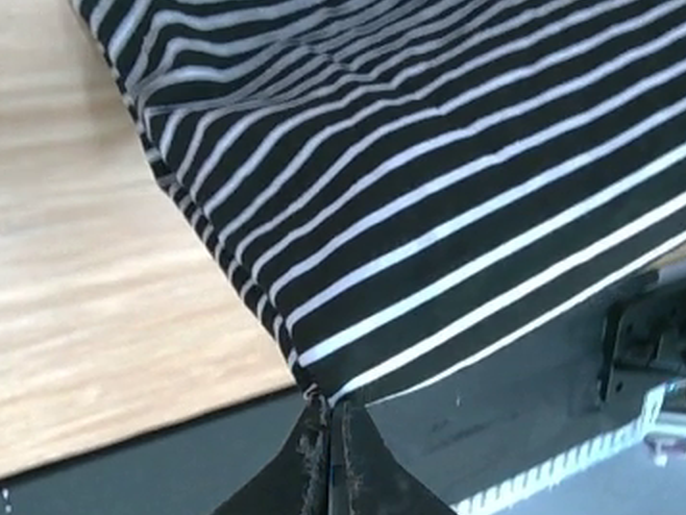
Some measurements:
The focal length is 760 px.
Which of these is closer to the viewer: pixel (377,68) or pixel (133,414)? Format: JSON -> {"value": "pixel (377,68)"}
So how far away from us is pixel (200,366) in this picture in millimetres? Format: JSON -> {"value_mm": 300}
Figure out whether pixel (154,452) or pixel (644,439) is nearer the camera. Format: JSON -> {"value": "pixel (154,452)"}
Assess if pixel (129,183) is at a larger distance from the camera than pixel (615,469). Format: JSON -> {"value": false}
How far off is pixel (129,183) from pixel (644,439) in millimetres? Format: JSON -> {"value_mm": 398}
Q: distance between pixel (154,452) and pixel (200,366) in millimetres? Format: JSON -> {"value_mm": 40}
